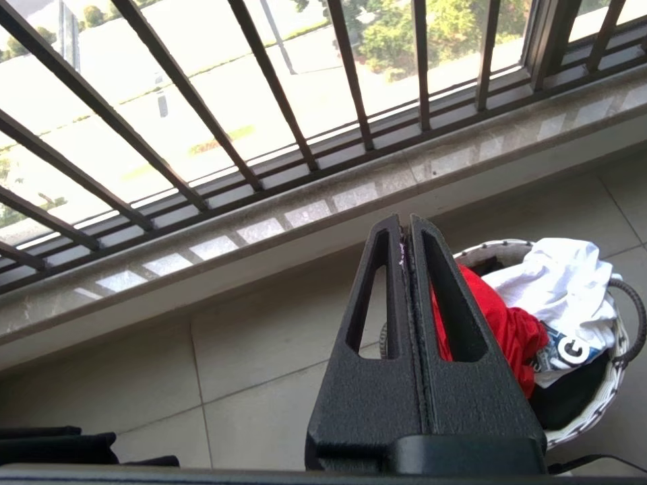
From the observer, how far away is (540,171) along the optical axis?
3.618 feet

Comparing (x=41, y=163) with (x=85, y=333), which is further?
(x=85, y=333)

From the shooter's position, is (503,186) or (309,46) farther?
(503,186)

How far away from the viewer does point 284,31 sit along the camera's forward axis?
72.1 cm

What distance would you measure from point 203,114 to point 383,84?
13.95 inches

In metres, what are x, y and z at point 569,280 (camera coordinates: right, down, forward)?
(0.428, 0.066, 0.724)

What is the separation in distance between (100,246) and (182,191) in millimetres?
254

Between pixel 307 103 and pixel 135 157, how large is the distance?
357 mm

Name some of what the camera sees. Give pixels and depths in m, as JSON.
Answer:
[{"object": "laundry basket", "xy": [614, 377], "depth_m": 0.662}]

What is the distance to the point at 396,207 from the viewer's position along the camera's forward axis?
1.049m

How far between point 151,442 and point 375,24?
116.4 centimetres

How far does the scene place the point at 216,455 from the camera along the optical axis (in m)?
1.158

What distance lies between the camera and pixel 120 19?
64.8cm

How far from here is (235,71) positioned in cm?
76.8

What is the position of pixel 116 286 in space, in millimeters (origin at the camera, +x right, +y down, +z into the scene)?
(-482, 103, 1068)

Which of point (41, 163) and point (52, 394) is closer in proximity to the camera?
point (41, 163)

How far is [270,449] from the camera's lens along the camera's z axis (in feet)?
3.697

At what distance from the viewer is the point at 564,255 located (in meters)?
0.742
